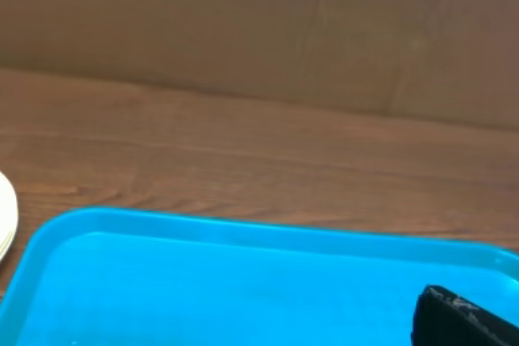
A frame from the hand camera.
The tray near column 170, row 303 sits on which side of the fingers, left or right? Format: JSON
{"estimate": "left"}
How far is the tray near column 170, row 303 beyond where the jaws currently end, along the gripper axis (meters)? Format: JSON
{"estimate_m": 0.15}
